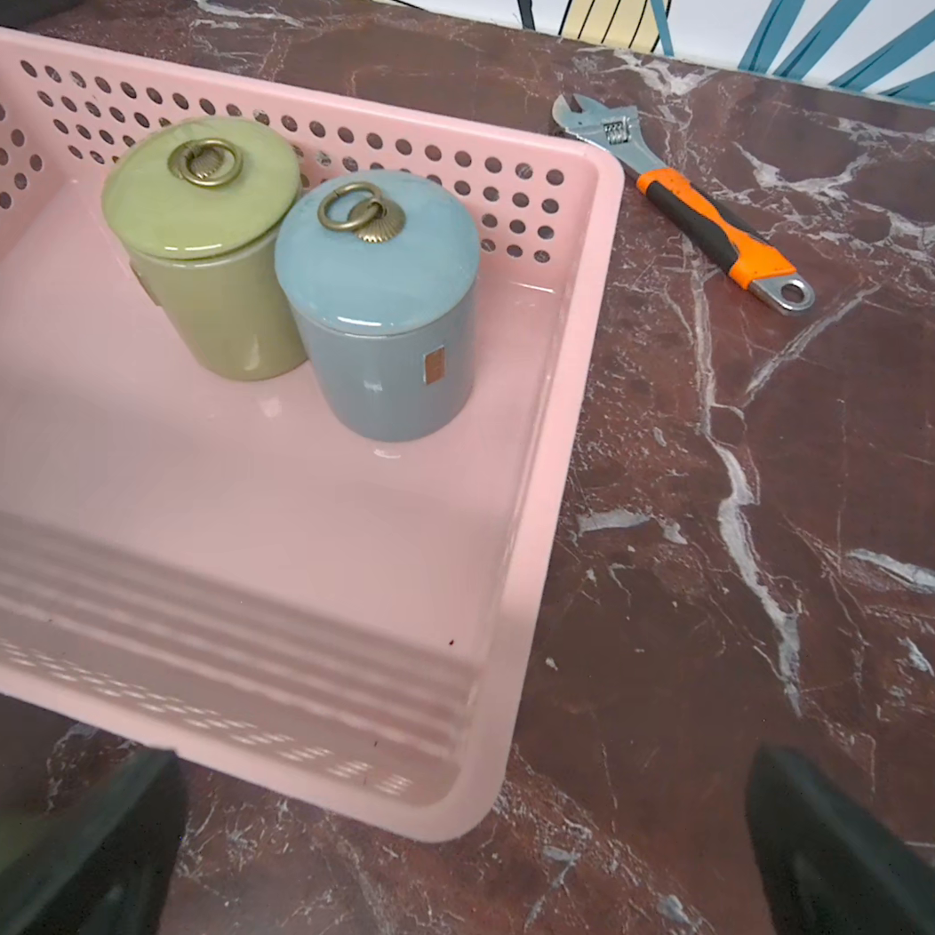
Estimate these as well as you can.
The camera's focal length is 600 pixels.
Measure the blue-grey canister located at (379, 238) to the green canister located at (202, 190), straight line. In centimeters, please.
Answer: 8
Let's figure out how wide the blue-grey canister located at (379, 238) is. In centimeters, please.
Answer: 7
